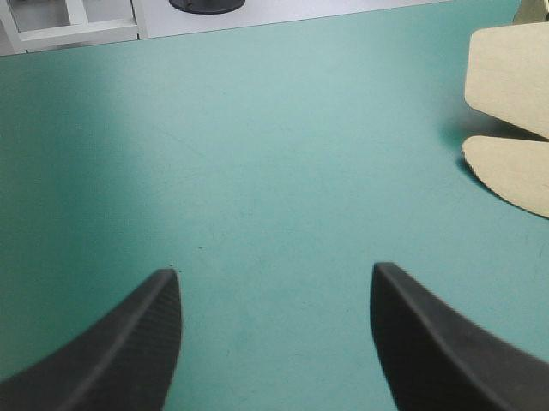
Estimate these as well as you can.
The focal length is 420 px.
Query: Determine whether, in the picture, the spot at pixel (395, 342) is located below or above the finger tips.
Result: Below.
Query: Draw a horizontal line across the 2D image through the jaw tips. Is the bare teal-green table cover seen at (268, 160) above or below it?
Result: Above.
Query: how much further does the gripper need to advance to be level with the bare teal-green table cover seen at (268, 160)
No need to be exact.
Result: 333mm.
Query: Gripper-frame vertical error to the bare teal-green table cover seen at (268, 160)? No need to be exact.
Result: 65mm down.
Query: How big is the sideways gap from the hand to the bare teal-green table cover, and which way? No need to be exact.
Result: 2mm to the left.
